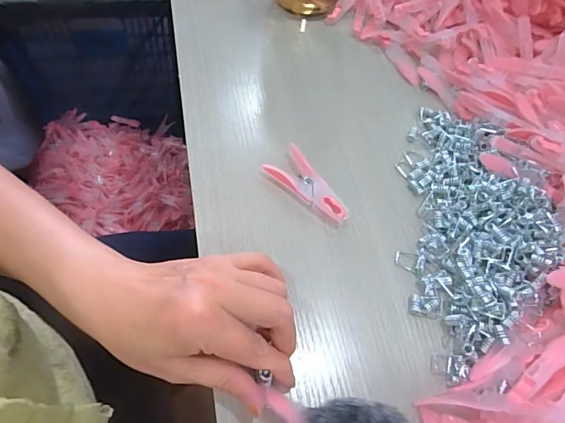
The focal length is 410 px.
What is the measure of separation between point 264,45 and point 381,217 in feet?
0.762

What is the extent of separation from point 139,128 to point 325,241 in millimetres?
1011

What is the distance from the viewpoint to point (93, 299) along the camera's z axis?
24.4 centimetres

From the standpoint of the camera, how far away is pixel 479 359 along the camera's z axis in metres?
0.282

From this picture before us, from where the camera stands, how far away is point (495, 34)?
432 millimetres

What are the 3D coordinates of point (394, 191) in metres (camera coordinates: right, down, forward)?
(0.098, -0.017, 0.357)

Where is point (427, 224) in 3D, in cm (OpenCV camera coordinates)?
(11.9, 1.1, 33.7)

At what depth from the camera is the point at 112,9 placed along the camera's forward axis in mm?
958

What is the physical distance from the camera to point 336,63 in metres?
0.439

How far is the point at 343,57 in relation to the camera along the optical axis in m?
0.442

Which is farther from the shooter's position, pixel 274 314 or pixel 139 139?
pixel 139 139

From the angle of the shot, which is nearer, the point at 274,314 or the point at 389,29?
the point at 274,314

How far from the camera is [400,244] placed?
329 mm

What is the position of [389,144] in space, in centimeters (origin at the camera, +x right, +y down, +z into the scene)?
(9.9, -6.2, 38.0)

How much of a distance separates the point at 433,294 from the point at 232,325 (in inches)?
6.29

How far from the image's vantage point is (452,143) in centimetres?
37.8

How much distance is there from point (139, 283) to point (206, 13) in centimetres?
33.3

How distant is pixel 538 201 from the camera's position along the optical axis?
1.092 ft

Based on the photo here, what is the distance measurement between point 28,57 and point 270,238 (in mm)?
1011

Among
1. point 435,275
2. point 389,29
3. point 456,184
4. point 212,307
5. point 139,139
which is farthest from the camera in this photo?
point 139,139

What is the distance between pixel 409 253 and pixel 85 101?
1.092 meters

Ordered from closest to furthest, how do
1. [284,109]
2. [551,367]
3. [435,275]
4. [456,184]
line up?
[551,367], [435,275], [456,184], [284,109]

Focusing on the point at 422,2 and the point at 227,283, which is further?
the point at 422,2
